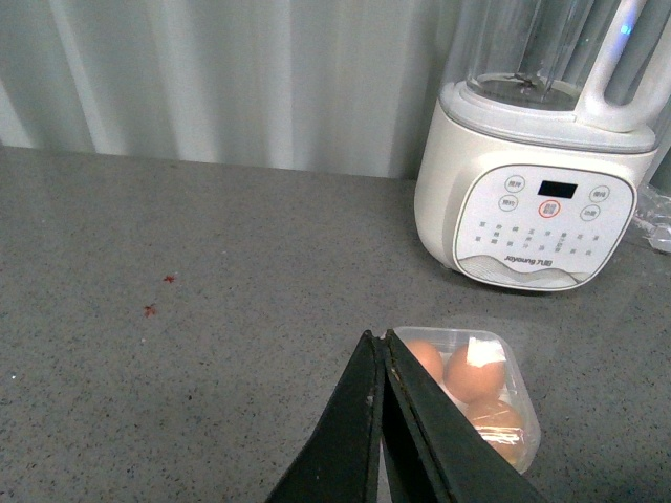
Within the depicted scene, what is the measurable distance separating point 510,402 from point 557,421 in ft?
0.245

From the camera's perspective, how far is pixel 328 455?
6.2 centimetres

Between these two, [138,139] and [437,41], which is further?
[138,139]

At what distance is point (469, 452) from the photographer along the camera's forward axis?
63 mm

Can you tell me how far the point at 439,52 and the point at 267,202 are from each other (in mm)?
302

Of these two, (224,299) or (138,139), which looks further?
(138,139)

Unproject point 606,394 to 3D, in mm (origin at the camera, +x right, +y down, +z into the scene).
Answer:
(226, 114, 344)

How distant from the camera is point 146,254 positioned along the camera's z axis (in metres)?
0.472

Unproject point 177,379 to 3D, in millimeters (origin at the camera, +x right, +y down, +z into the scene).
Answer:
(-126, 98, 335)

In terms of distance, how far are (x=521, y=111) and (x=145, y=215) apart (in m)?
0.453

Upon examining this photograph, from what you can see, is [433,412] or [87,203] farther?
[87,203]

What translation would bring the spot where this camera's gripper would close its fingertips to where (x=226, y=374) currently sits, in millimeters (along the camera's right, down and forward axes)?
(-97, 74, 240)

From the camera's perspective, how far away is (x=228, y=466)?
0.919 feet

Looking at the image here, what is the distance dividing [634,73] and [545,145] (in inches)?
3.68

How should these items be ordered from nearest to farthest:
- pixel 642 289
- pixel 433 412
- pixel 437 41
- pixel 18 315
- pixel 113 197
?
pixel 433 412 → pixel 18 315 → pixel 642 289 → pixel 437 41 → pixel 113 197

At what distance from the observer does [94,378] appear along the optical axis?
0.332m

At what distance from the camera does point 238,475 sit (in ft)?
0.905

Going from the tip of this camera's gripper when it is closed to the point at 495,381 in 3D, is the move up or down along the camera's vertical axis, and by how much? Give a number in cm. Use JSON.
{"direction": "down", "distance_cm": 6.6}

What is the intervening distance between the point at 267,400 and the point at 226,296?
134 mm

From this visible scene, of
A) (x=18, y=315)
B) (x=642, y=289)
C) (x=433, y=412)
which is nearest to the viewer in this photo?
(x=433, y=412)

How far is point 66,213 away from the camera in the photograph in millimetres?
537

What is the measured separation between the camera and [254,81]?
585mm

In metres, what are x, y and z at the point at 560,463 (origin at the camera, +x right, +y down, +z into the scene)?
(0.160, 0.146, 0.295)

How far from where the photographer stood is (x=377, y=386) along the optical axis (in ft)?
0.255

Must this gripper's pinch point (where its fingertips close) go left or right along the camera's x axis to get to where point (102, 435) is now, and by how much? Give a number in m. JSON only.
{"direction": "left", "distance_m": 0.174}

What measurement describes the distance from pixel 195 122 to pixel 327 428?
2.093 feet

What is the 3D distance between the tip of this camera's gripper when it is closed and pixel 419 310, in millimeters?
328
